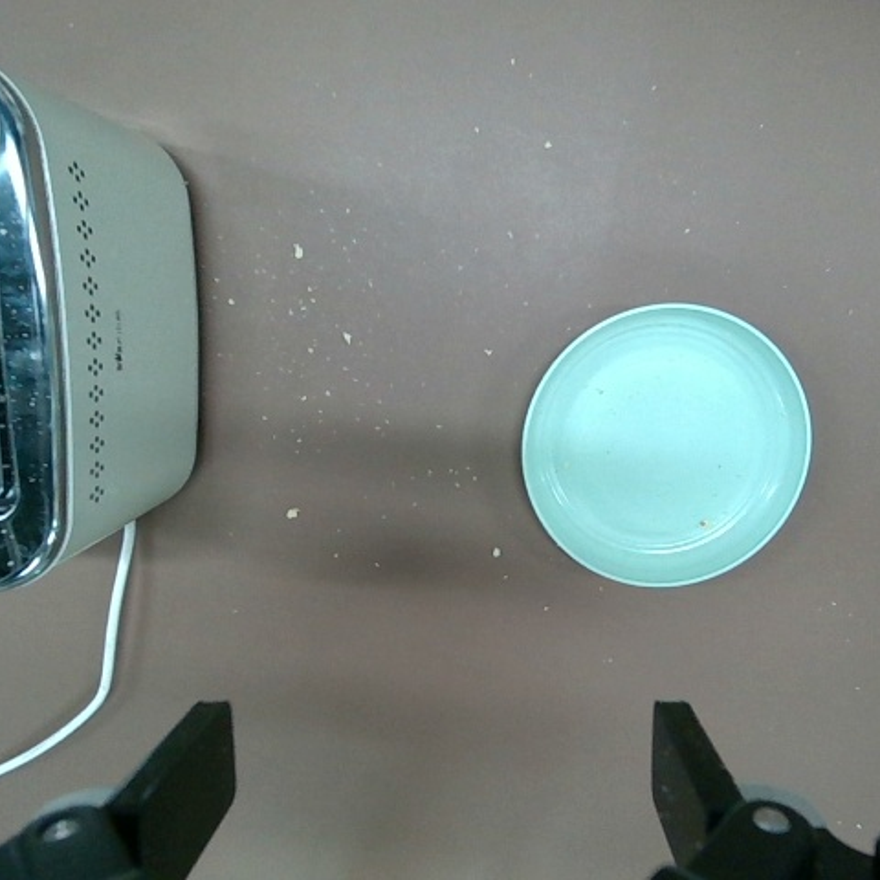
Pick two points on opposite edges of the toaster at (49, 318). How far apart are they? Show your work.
Physical span ≈ 22.3 cm
Endpoints: (49, 98), (49, 571)
Span in pixels = 571 - 98 = 473 px
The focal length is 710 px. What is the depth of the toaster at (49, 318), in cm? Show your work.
Distance = focal length · physical span / span in pixels = 710 · 22.3 / 473 = 33.5 cm
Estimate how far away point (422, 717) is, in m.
0.557
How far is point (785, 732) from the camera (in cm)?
56.1
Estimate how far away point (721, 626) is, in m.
0.541
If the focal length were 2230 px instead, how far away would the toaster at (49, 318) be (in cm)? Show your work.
Distance = focal length · physical span / span in pixels = 2230 · 22.3 / 473 = 105.1 cm
